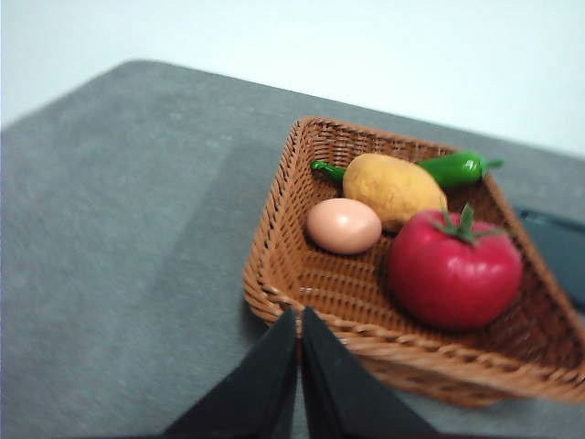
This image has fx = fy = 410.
Does nudging the green pepper at (455, 168) on its left side, as the camera sees it, move it farther or closer, relative to the pale egg at (344, 227)?
Farther.
If the camera photo were rotated 180 degrees, which side of the pale egg at (344, 227) would the green pepper at (455, 168) appear on: right or left?
Left.
